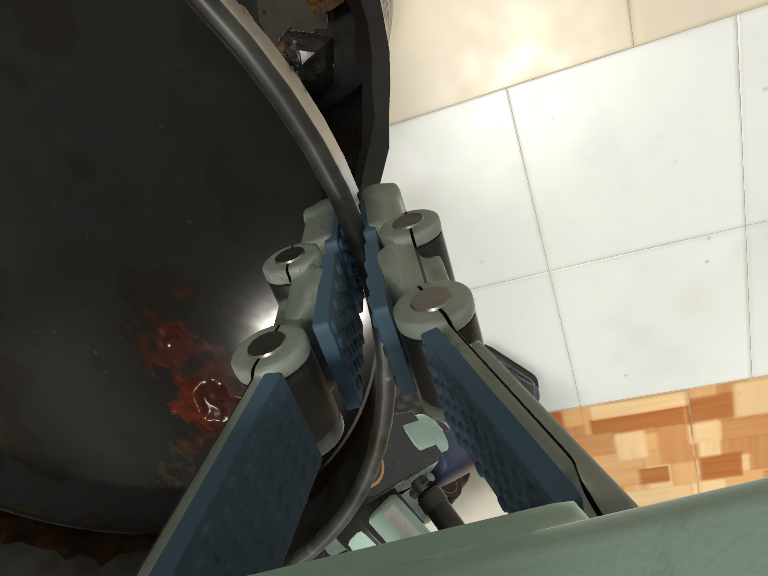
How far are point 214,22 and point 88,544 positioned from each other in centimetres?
28.4

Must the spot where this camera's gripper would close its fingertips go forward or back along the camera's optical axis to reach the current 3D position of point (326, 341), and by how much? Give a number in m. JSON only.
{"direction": "back", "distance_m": 0.051}

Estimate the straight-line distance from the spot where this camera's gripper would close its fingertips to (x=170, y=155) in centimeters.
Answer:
7.2

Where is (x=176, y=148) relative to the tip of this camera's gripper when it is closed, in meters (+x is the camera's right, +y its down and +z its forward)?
(-0.060, -0.034, 0.014)

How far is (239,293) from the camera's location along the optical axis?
0.694 ft

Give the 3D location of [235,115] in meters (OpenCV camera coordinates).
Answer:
(-0.046, -0.053, 0.176)

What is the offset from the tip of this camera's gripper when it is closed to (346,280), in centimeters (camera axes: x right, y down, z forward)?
(-0.3, 0.9, -2.0)

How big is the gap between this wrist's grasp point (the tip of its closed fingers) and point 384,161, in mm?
174

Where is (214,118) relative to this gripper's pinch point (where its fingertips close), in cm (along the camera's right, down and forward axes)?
(-4.6, -4.2, 0.8)

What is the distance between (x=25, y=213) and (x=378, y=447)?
0.492 feet

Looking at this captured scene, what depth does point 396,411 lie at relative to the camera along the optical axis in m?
1.111

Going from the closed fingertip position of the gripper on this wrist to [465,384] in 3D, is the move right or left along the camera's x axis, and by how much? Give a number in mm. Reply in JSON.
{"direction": "right", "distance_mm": 19}

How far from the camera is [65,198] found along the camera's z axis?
0.652ft

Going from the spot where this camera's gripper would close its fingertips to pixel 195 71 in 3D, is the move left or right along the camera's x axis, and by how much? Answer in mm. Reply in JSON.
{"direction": "left", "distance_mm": 50}

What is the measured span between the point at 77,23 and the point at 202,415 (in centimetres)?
15.4

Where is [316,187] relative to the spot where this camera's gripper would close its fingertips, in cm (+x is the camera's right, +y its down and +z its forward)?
(-1.5, -2.2, 1.6)

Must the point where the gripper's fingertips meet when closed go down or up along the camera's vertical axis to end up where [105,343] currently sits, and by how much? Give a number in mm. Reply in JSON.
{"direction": "down", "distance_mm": 33}

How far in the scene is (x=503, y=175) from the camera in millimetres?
841

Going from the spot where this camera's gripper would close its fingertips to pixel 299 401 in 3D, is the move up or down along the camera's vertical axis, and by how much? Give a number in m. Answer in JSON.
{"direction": "down", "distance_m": 0.033}

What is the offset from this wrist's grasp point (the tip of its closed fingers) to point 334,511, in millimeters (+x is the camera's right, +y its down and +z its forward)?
(-13, 99, 57)
